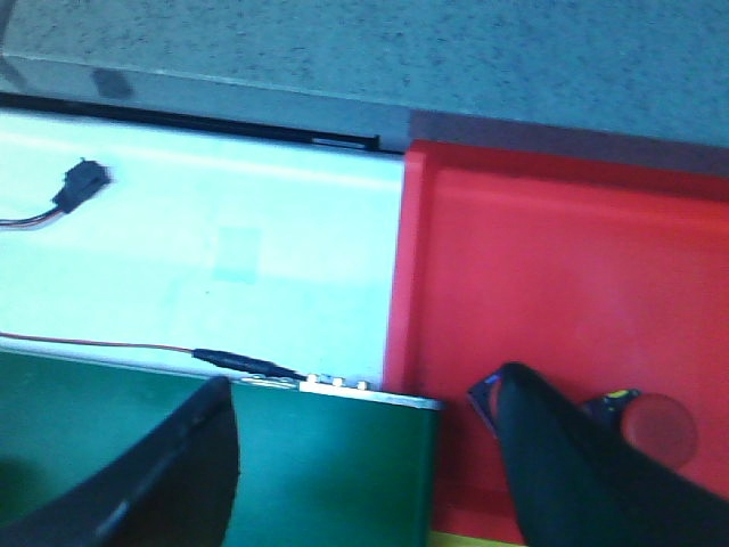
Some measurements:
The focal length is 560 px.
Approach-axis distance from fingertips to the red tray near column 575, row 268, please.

About 0.263m, forward only.

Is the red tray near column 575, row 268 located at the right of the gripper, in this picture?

Yes

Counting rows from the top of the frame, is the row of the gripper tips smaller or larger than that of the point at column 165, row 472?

The row number is smaller for the gripper tips.

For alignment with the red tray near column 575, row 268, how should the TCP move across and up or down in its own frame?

It's 0.148m right and 0.071m down.

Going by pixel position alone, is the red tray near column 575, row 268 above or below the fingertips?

The red tray near column 575, row 268 appears above the fingertips in the image.

